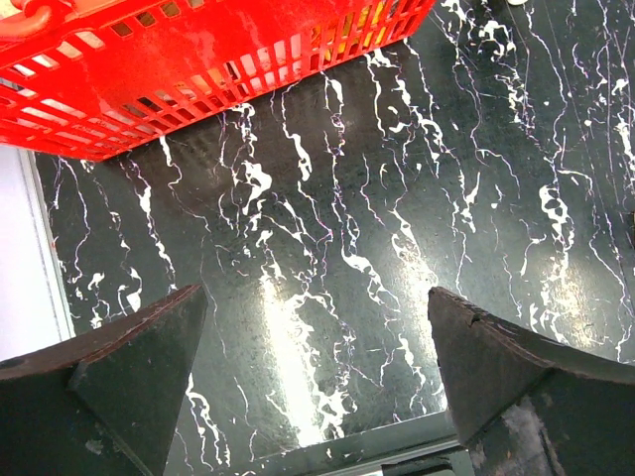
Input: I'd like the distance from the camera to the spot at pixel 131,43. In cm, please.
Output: 24.4 centimeters or so.
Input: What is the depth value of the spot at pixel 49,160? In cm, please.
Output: It's roughly 42.7 centimeters from the lens.
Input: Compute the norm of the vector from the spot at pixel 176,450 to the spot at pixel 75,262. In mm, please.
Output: 232 millimeters or so.
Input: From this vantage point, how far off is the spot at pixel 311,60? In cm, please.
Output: Around 38.5 centimeters.
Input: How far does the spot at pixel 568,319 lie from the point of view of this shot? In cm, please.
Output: Depth: 40.7 centimeters.
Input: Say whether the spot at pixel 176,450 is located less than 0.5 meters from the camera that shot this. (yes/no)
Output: yes
